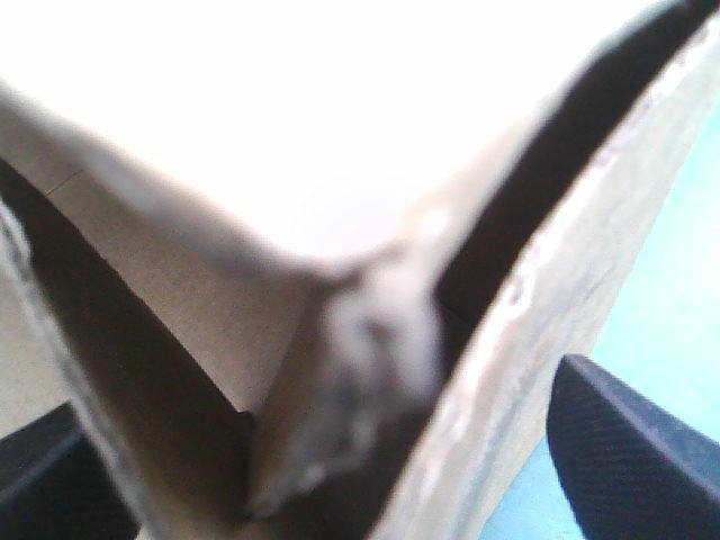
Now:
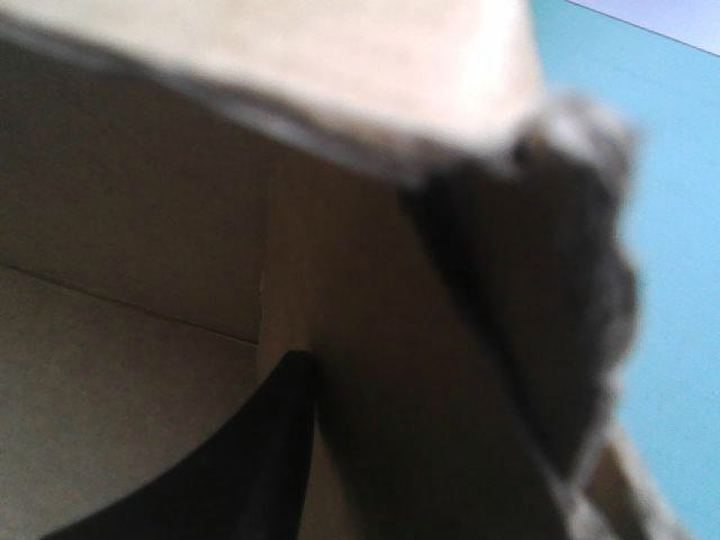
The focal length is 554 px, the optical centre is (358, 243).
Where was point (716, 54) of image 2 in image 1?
out of view
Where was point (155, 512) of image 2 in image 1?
on the gripper
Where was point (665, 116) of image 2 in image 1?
out of view
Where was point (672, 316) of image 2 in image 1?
out of view
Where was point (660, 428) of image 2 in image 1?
out of view
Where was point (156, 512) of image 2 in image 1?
on the gripper
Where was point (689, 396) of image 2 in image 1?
out of view
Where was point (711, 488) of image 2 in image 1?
out of view
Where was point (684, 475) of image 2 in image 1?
out of view
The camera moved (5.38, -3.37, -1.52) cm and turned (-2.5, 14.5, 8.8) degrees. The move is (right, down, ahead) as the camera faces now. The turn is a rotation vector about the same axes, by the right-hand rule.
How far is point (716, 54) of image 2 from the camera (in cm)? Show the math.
Match in image 1: out of view, so can't triangulate
Depth by eye ≈ 39.9 cm
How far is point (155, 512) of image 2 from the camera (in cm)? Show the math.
Match in image 1: it moves with the camera, so can't triangulate
Depth by eye ≈ 6.3 cm
